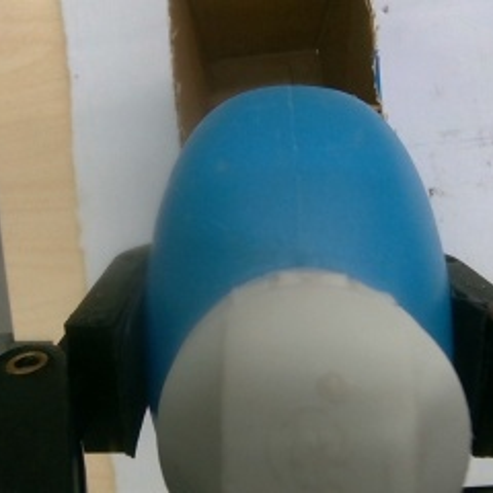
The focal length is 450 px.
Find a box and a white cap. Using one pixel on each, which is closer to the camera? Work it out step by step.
Box: at (249, 44), depth: about 34.9 cm
White cap: at (313, 403), depth: about 5.1 cm
Compare the depths: 5.1 < 34.9
Closer to the camera: white cap
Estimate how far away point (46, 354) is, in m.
0.069
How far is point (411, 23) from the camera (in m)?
0.369
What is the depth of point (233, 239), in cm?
6.6
